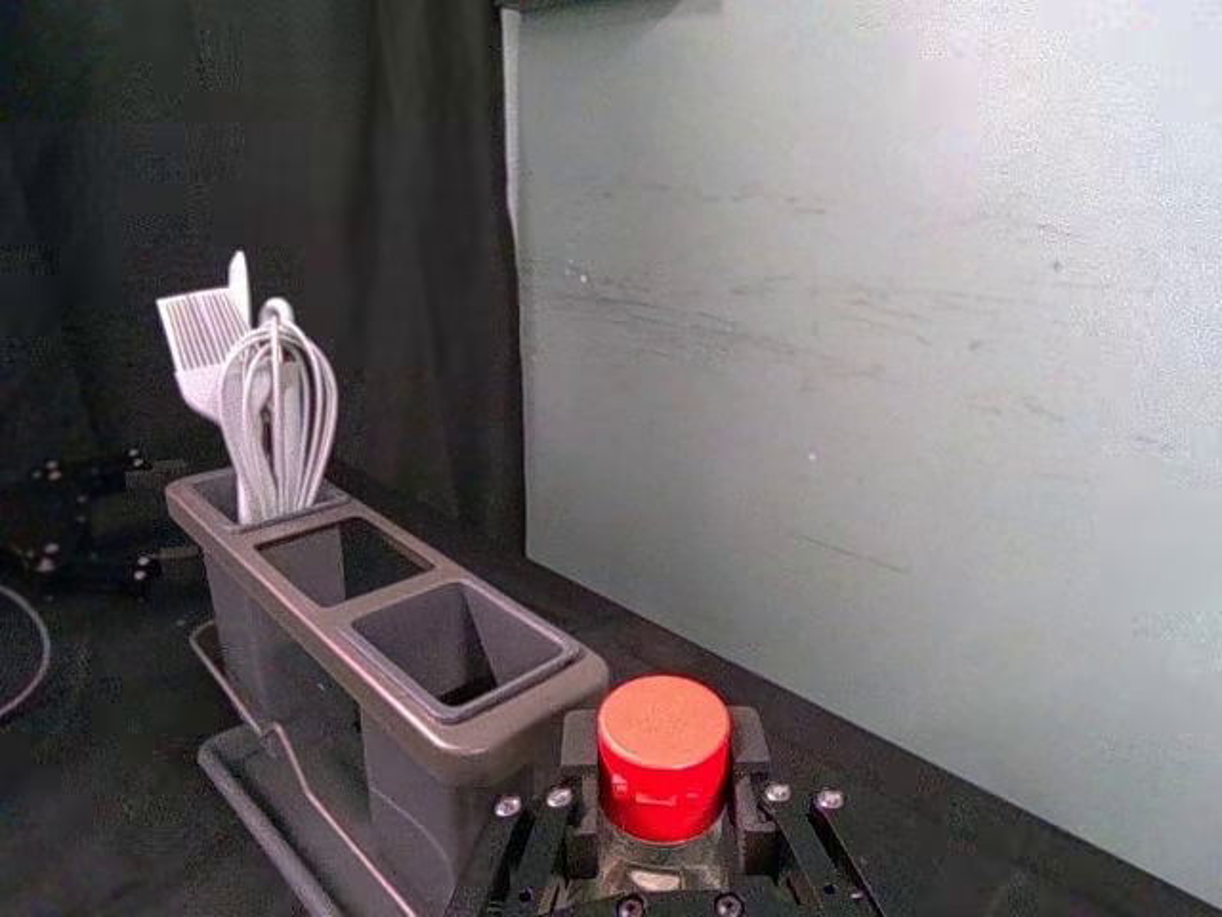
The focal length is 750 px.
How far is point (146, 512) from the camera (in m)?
0.709
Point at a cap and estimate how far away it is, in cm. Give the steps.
Pixel: (667, 747)
Endpoints: (665, 675), (665, 843)
Size in the image = 843 - 675 = 168 px
Real size ≈ 3.1 cm
Distance from the camera = focal length · real size / size in the image = 750 · 3.1 / 168 = 13.8 cm
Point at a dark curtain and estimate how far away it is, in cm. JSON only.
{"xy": [249, 153], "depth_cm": 78.9}
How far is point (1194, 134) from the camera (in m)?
0.503
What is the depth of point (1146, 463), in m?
0.570
